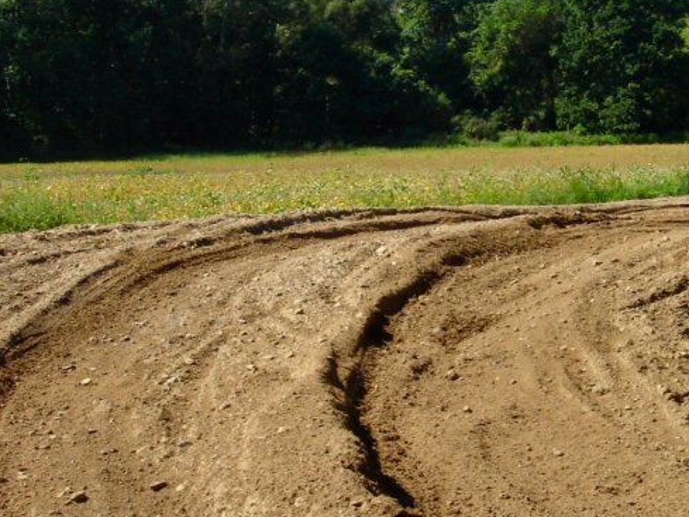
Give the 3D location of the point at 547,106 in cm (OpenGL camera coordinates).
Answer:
(982, 736, -5545)

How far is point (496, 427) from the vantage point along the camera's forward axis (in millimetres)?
6243

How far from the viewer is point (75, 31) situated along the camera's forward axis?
48204 mm

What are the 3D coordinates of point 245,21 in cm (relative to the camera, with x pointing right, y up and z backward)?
(-444, 1073, -5271)

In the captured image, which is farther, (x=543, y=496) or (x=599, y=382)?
(x=599, y=382)

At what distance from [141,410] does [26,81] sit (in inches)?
1668

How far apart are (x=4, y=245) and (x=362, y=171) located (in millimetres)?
20765

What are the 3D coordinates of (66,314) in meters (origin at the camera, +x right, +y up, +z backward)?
(-1.95, -0.39, -8.34)

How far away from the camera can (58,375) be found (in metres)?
7.28

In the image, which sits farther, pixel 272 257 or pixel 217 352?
pixel 272 257

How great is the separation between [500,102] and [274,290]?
4876cm

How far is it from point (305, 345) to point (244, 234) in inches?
136

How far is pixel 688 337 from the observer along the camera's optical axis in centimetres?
714

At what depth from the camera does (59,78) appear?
47.1m

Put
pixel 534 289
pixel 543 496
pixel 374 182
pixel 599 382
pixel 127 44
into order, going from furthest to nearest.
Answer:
pixel 127 44 > pixel 374 182 > pixel 534 289 > pixel 599 382 > pixel 543 496

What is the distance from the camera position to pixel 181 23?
50.7 metres

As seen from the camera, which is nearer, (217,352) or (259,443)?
(259,443)

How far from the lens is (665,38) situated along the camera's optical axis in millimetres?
52048

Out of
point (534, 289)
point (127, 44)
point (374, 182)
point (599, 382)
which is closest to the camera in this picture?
point (599, 382)

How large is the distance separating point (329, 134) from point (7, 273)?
43.3 metres

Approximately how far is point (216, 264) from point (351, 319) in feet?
6.99

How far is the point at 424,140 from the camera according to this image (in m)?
52.5

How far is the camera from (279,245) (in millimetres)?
10500
